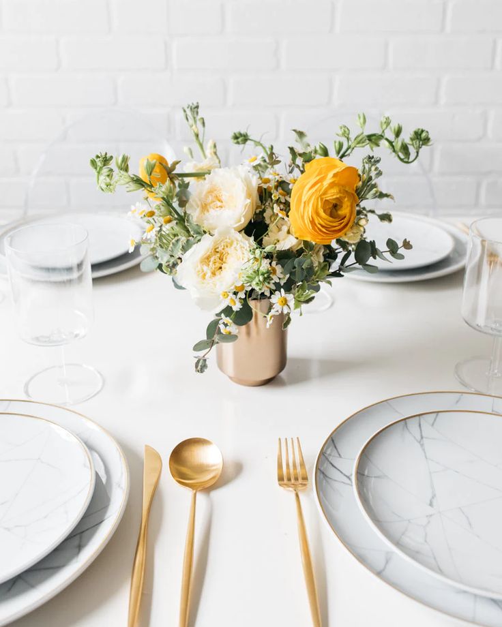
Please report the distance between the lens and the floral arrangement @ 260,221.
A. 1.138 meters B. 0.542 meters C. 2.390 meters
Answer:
A.
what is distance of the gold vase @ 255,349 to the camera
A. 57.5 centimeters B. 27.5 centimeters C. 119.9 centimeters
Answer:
C.
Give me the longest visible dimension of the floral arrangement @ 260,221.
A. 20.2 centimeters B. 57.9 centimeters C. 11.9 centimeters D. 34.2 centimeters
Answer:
D.
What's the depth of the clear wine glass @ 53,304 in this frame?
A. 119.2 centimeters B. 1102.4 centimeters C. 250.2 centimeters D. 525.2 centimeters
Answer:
A.
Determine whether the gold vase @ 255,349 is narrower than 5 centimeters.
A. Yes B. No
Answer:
B.
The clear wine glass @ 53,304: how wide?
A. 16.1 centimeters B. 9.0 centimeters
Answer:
B.
